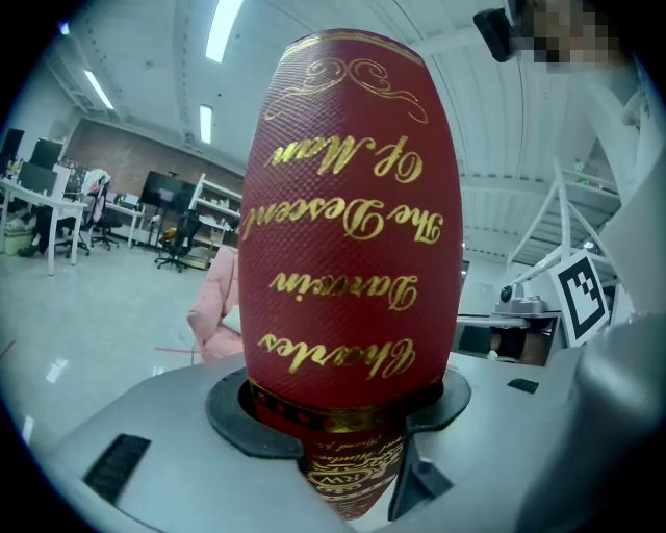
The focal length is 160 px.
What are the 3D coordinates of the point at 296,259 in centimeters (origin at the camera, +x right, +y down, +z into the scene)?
(-1.3, -0.2, 5.0)

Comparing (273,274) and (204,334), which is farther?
(204,334)

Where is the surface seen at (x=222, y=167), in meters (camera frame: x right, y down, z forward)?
(-2.867, -2.506, 3.048)

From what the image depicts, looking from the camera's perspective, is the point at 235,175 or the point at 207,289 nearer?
the point at 207,289

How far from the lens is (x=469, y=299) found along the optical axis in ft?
12.748

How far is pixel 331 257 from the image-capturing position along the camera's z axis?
4.8cm

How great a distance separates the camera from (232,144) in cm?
252.8

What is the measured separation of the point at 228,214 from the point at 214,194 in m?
0.610

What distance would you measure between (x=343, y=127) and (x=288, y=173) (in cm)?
2.6

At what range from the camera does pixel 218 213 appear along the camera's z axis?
313.1cm

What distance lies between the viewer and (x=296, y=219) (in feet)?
0.162

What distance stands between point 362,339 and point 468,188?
3.494 m

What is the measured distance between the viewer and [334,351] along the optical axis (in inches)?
1.92

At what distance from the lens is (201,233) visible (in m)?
2.870

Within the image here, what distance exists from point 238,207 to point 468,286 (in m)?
7.059

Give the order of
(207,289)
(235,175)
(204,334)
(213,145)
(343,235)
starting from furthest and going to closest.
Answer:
(235,175), (213,145), (207,289), (204,334), (343,235)

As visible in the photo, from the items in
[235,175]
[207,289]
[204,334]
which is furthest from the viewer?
[235,175]

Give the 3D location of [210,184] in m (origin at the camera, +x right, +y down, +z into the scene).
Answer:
(-2.772, -1.811, 2.697)

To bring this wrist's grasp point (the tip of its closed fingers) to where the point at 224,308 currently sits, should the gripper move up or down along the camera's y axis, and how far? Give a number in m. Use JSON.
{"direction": "down", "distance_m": 0.224}

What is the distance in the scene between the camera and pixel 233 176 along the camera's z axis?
10.911 ft

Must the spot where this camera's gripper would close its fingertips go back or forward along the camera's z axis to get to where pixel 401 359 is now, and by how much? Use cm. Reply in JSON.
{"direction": "back", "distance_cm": 6.0}

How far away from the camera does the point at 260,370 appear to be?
0.189ft

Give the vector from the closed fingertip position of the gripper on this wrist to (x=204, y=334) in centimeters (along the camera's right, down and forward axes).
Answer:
(-63.6, 27.2, 47.6)

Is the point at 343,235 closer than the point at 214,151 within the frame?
Yes

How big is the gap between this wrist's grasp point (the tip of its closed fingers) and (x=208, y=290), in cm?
99.1

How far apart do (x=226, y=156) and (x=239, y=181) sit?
28.77 inches

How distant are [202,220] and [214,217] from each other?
31.6 cm
